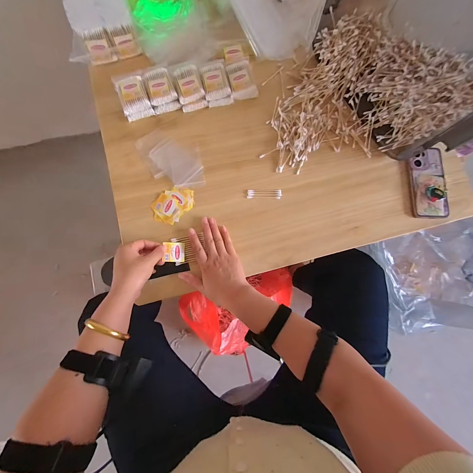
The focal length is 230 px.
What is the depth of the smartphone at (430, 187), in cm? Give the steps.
Edge pixels: (425, 149), (434, 218)
Physical span across the line of sight ~ 15.3 cm
Span in the image = sqrt((434 - 425)**2 + (218 - 149)**2) = 70 px
Depth = focal length * physical span / span in the image = 230 * 15.3 / 70 = 50.3 cm
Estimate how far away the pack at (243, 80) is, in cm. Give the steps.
Edge pixels: (237, 62), (246, 99)
Physical span across the line of sight ~ 8.5 cm
Span in the image = sqrt((246 - 237)**2 + (99 - 62)**2) = 38 px
Depth = focal length * physical span / span in the image = 230 * 8.5 / 38 = 51.4 cm
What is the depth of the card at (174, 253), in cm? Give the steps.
Edge pixels: (164, 254), (185, 254)
Physical span across the line of sight ~ 4.2 cm
Span in the image = 185 - 164 = 21 px
Depth = focal length * physical span / span in the image = 230 * 4.2 / 21 = 46.0 cm
